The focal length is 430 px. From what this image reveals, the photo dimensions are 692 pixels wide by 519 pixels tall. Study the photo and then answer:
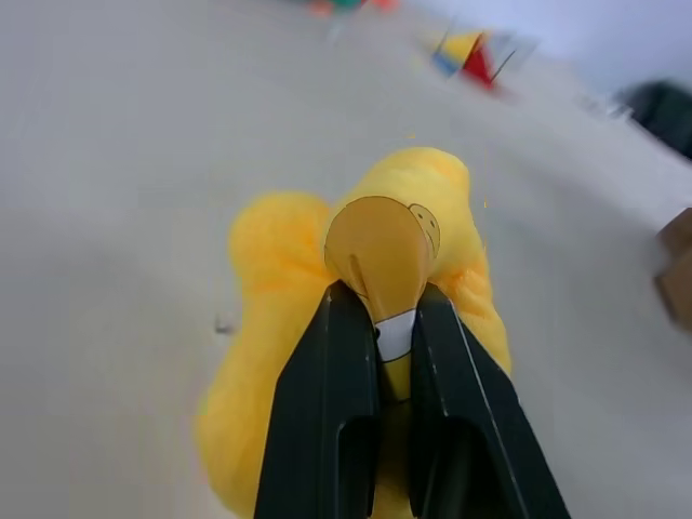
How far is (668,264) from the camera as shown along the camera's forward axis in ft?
1.160

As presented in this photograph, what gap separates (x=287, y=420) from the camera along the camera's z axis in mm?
60

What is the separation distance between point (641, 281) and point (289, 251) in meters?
0.311

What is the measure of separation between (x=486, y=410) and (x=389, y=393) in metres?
0.017

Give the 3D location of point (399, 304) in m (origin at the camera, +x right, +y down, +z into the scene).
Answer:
(0.009, 0.007, 0.073)

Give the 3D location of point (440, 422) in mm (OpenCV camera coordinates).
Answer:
(14, 23, 60)

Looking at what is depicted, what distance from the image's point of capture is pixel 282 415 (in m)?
0.061

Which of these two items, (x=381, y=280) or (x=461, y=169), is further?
(x=461, y=169)

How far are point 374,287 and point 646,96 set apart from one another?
108.4 cm

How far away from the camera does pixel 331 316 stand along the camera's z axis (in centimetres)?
7.2

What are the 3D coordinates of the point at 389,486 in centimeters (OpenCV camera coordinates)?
(0.8, 3.7, 7.0)

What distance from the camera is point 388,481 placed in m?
0.070

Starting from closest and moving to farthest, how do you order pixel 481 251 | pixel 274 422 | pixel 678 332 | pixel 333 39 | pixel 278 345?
1. pixel 274 422
2. pixel 278 345
3. pixel 481 251
4. pixel 678 332
5. pixel 333 39

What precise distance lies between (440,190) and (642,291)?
0.280 meters

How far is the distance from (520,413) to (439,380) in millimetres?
13

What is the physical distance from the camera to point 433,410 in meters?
0.062

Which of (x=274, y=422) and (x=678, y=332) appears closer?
(x=274, y=422)

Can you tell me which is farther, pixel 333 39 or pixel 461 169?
pixel 333 39

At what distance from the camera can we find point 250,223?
4.77 inches

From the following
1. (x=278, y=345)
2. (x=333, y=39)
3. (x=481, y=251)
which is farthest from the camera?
(x=333, y=39)

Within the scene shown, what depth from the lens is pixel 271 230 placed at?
116 mm

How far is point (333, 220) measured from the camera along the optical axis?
8.2 centimetres

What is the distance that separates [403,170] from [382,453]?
64 mm
